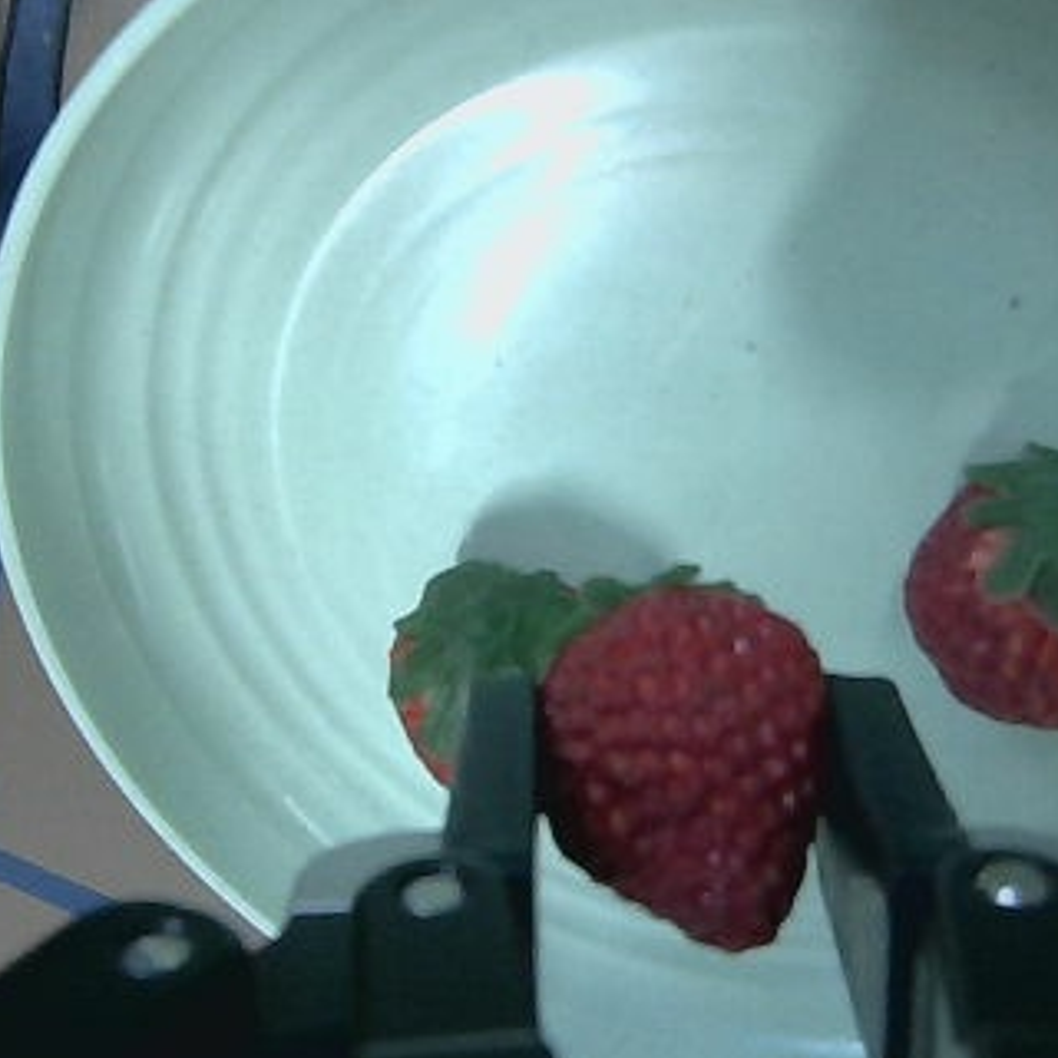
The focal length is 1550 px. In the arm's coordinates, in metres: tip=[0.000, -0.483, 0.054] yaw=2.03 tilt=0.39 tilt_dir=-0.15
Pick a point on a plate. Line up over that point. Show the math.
Plate: at (646, 176)
Going straight down, the gripper lands at: (682, 763)
Error right in the image ≈ -0.013 m
Error up in the image ≈ 0.046 m
Image right, in the arm's axes = (cos(yaw), sin(yaw)) = (cos(2.03), sin(2.03)) = (-0.443, 0.896)
Image up, in the arm's axes = (-sin(yaw), cos(yaw)) = (-0.896, -0.443)
Move = error right * image right + error up * image up = -0.013 * (-0.443, 0.896) + 0.046 * (-0.896, -0.443) = (-0.035, -0.032) m
New position = tip + move = (0.000, -0.483) + (-0.035, -0.032) = (-0.035, -0.515) m
Length of the move = sqrt((-0.035)^2 + (-0.032)^2) = 0.047 m
Lined up to begin with (within 0.02 m)? 0.047 >= 0.02, so no
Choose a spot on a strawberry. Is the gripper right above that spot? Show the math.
Strawberry: at (1056, 583)
Going straight down, the gripper lands at: (682, 763)
Error right in the image ≈ 0.036 m
Error up in the image ≈ 0.011 m
Image right, in the arm's axes = (cos(yaw), sin(yaw)) = (cos(2.03), sin(2.03)) = (-0.443, 0.896)
Image up, in the arm's axes = (-sin(yaw), cos(yaw)) = (-0.896, -0.443)
Move = error right * image right + error up * image up = 0.036 * (-0.443, 0.896) + 0.011 * (-0.896, -0.443) = (-0.026, 0.027) m
New position = tip + move = (0.000, -0.483) + (-0.026, 0.027) = (-0.026, -0.456) m
Length of the move = sqrt((-0.026)^2 + 0.027^2) = 0.037 m
Lined up (within 0.02 m)? 0.037 >= 0.02, so no
